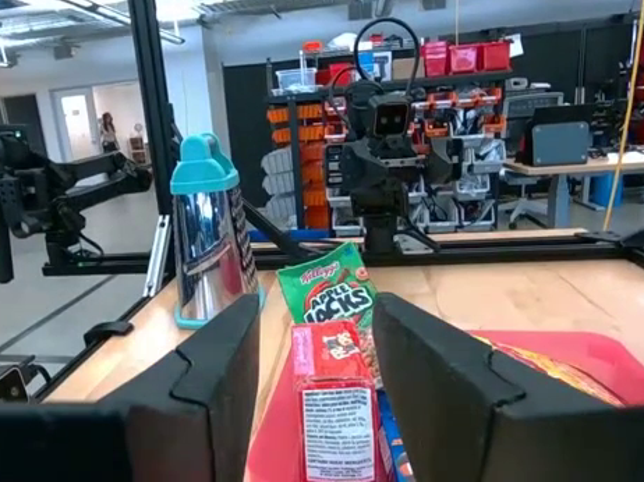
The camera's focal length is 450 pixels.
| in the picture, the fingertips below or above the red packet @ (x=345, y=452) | above |
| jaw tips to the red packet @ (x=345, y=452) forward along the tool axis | 8.4cm |
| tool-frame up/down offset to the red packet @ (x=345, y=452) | down by 13.3cm |
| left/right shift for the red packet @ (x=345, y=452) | right by 2.8cm |
